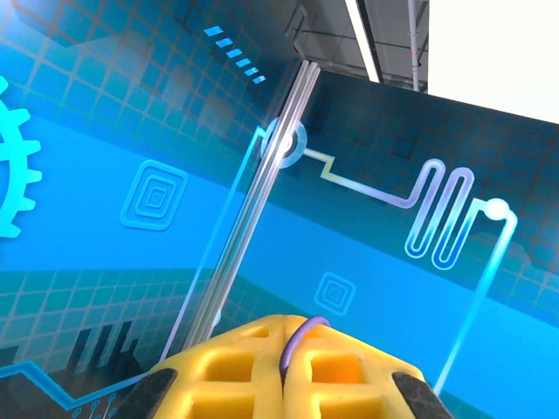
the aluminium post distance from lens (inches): 31
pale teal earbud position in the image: not in the image
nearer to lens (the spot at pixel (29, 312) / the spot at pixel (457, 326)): spot at pixel (29, 312)
